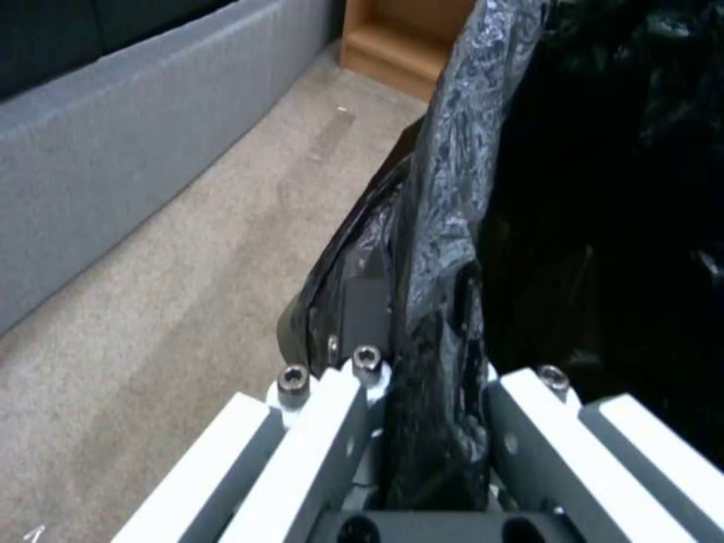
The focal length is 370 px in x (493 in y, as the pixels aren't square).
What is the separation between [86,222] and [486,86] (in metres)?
0.541

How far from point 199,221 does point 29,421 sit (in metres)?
0.296

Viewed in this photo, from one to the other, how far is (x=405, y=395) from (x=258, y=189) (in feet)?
2.079

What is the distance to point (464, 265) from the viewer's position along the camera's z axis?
0.090m

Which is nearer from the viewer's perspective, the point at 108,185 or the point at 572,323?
the point at 572,323

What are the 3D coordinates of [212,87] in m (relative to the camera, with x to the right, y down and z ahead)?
(-0.249, -0.234, 0.619)

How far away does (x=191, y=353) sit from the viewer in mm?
469

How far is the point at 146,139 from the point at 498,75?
55.5cm

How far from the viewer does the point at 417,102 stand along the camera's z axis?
1.019 metres

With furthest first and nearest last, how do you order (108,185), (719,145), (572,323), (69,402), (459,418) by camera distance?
(108,185) > (69,402) > (572,323) > (719,145) > (459,418)

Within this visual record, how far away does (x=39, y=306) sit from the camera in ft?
1.488

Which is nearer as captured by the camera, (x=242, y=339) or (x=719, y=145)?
(x=719, y=145)

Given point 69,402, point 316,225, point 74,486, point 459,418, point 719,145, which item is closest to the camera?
point 459,418

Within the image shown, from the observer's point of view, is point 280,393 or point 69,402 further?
point 69,402

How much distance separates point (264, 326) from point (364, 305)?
430mm

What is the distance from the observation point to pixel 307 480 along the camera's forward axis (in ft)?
0.218

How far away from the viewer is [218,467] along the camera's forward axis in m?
0.071

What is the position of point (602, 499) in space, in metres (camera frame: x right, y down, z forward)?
(0.039, 0.028, 0.059)

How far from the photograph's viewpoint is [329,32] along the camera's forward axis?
103.8 cm

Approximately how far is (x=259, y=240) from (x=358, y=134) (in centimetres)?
36.3

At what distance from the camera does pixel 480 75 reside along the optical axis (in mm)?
101

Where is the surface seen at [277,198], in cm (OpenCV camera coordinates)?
(-15.0, -10.1, 67.5)

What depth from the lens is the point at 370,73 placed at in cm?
104.0
